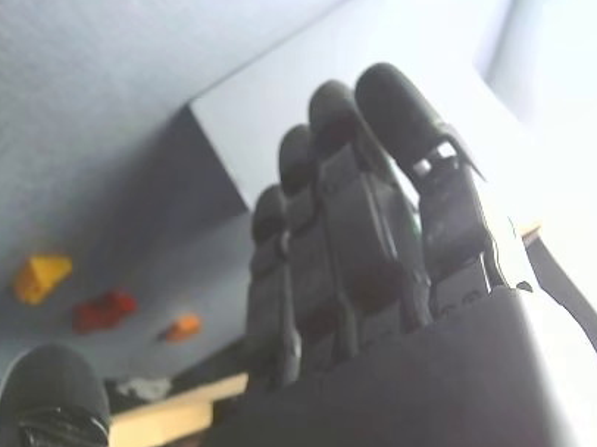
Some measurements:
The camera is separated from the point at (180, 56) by 26.9 cm.
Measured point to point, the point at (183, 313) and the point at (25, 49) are 45.7 cm apart.
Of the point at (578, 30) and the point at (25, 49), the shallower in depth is the point at (25, 49).
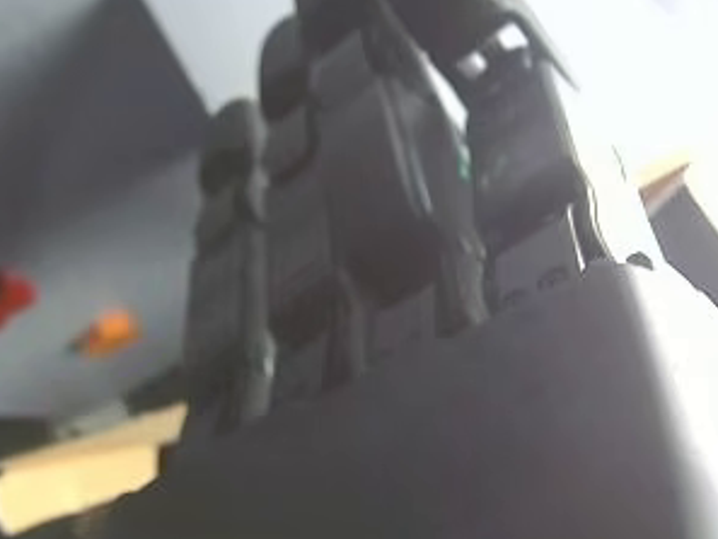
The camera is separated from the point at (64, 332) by 62.8 cm.
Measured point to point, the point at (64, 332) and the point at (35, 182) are 26.1 cm apart.
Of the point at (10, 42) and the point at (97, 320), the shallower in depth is the point at (10, 42).
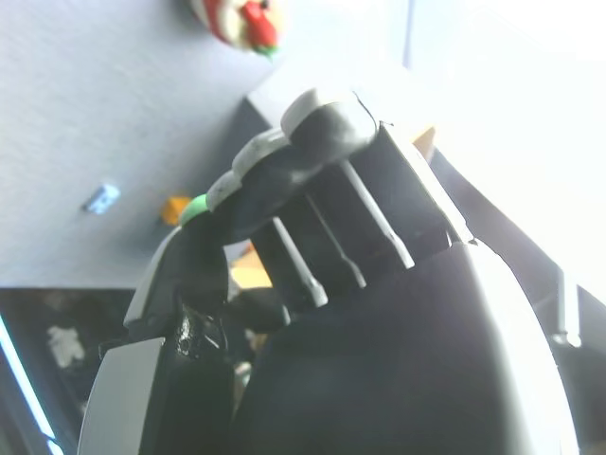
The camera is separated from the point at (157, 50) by 24.9 cm.
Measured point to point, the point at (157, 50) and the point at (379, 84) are 21.4 cm apart.
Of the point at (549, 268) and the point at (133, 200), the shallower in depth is the point at (133, 200).
